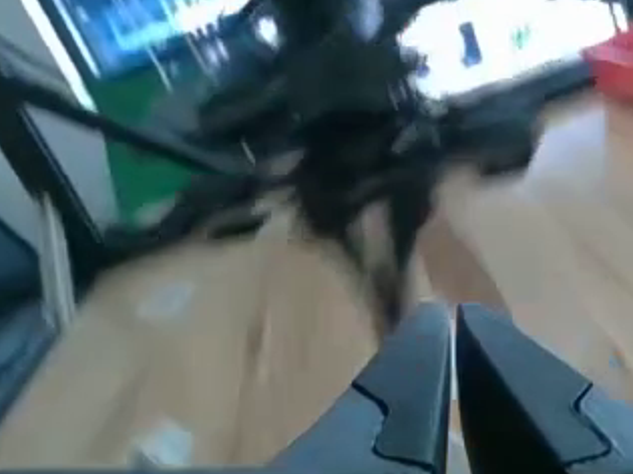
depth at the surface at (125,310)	66 centimetres
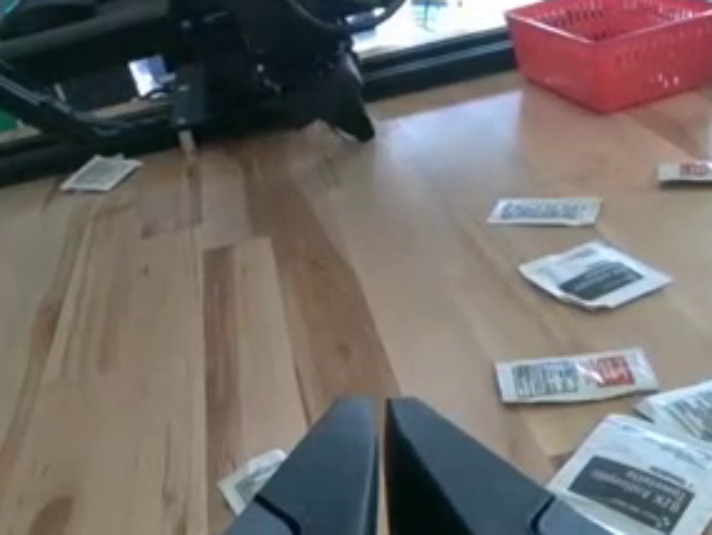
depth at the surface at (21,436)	37 centimetres
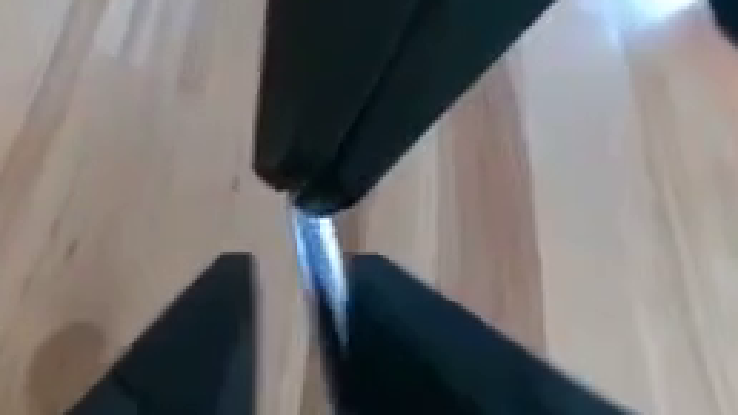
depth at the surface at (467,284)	32 centimetres
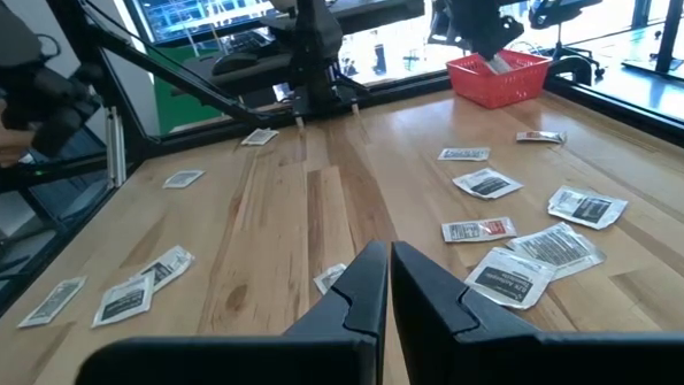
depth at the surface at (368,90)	72 centimetres
